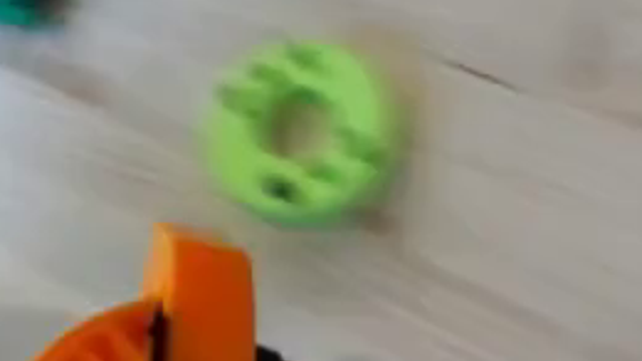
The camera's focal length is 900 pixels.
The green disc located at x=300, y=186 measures 3.5 inches across.
